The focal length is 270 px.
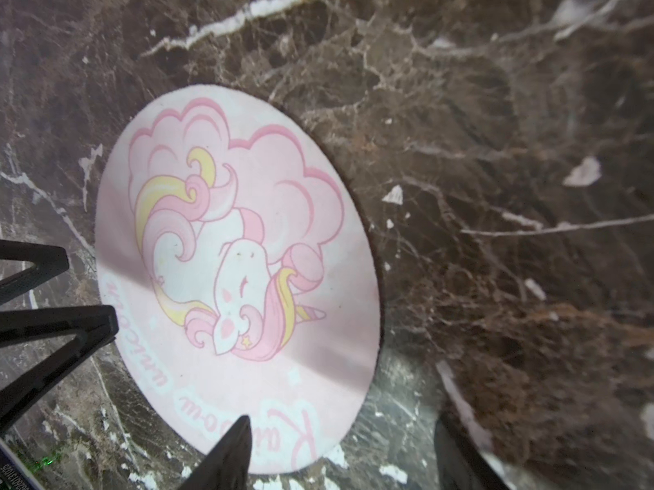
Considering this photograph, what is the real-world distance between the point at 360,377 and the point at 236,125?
11.2cm

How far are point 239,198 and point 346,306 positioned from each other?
6.5 cm

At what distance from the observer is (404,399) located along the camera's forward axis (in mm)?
104

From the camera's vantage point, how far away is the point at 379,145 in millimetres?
95

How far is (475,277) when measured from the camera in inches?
3.45

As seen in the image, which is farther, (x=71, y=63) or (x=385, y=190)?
(x=71, y=63)

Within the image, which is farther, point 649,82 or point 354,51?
point 354,51

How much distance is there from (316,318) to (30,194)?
236mm

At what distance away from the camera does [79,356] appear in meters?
0.129

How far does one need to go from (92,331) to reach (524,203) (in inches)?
7.16

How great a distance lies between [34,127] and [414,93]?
0.809 feet

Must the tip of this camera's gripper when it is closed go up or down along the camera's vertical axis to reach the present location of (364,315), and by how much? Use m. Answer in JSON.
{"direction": "up", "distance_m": 0.026}

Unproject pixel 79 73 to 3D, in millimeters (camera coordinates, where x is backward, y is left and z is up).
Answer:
(-163, 140, 91)

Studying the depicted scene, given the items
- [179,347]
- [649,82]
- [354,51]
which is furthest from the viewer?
[179,347]

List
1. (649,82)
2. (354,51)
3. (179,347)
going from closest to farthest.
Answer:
1. (649,82)
2. (354,51)
3. (179,347)

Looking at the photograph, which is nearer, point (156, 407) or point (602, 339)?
point (602, 339)

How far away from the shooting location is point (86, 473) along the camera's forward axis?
9.26 inches

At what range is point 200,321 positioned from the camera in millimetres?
148

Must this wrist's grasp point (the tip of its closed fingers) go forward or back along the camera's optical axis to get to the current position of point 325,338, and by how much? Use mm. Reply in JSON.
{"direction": "forward", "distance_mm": 22}

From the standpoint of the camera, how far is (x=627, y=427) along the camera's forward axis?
0.075 meters

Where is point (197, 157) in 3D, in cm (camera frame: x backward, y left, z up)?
(-13.3, 6.1, 3.9)

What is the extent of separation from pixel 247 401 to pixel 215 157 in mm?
113

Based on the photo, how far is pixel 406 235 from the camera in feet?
0.313

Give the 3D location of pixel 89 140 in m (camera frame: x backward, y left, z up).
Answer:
(-0.168, 0.138, 0.057)

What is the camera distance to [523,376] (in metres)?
0.085

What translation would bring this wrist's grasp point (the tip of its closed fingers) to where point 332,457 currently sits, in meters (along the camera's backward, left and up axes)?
(-0.029, 0.007, -0.038)

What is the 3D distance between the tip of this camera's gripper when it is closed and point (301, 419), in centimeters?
4.7
